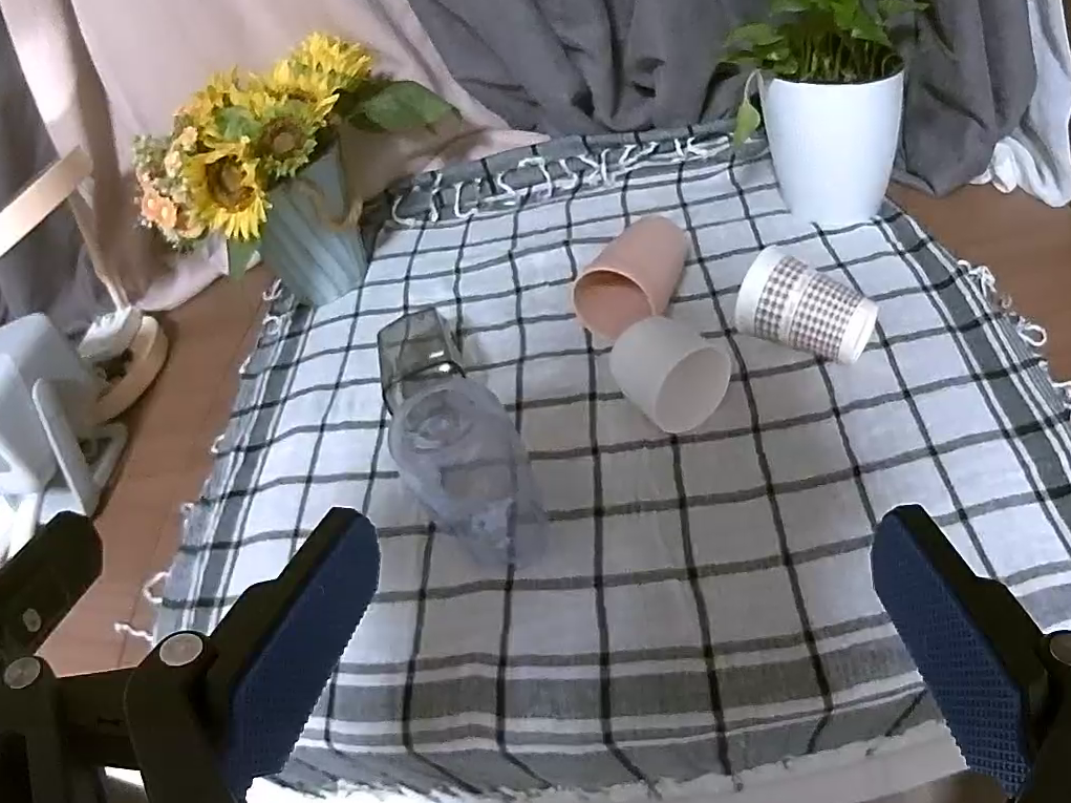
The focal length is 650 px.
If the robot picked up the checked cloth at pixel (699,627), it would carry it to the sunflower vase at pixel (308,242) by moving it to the left in the frame.
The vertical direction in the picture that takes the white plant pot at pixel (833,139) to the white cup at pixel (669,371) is down.
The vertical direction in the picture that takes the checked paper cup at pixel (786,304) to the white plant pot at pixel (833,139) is up.
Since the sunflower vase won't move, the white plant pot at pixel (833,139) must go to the left in the image to meet it.
